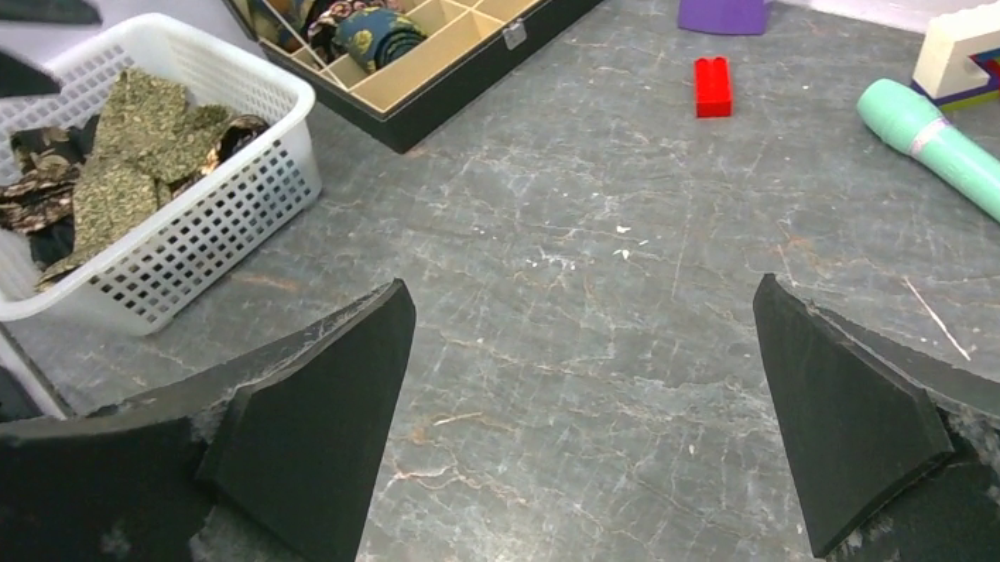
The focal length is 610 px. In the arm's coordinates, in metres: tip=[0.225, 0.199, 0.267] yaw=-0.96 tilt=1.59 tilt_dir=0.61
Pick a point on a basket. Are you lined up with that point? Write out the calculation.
Basket: pixel (123, 294)
Going straight down, the gripper lands at: (653, 548)
Offset right in the picture ≈ -0.371 m
Offset up in the picture ≈ 0.164 m
Picture right, in the arm's axes = (cos(yaw), sin(yaw)) = (cos(-0.96), sin(-0.96)) = (0.574, -0.819)
Picture up, in the arm's axes = (-sin(yaw), cos(yaw)) = (0.819, 0.574)
Move = offset right × picture right + offset up × picture up = -0.371 × (0.574, -0.819) + 0.164 × (0.819, 0.574) = (-0.079, 0.398) m
Goal = tip + move = (0.225, 0.199) + (-0.079, 0.398) = (0.146, 0.597) m
Length of the move = √((-0.079)² + 0.398²) = 0.406 m
Lined up (within 0.02 m)? 0.406 ≥ 0.02, so no
